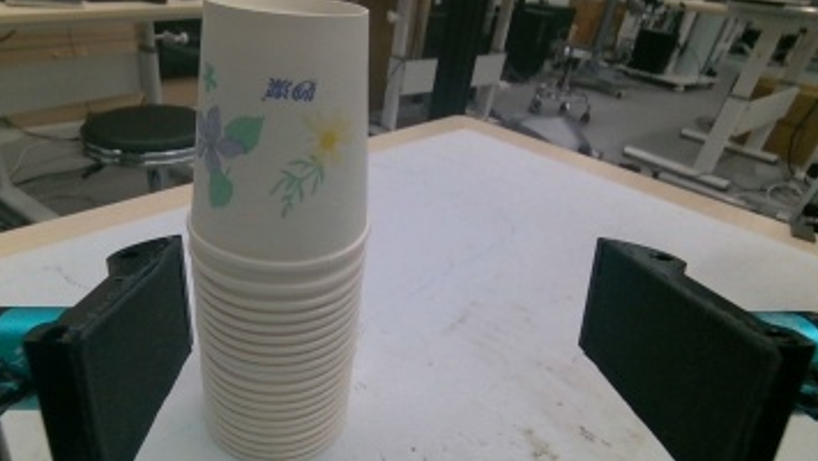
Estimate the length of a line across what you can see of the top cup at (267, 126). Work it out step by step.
True size ≈ 5.5 cm
Endpoints: (198, 125), (364, 128)
Size in pixels = √((364 - 198)² + (128 - 125)²) = 166 px
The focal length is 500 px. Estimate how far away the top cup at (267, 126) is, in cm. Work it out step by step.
Depth = focal length · true size / size in pixels = 500 · 5.5 / 166 = 16.6 cm
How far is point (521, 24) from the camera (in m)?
3.727
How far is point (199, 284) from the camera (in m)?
0.193
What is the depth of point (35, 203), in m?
1.520
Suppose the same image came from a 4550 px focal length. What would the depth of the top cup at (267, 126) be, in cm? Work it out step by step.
Depth = focal length · true size / size in pixels = 4550 · 5.5 / 166 = 150.8 cm
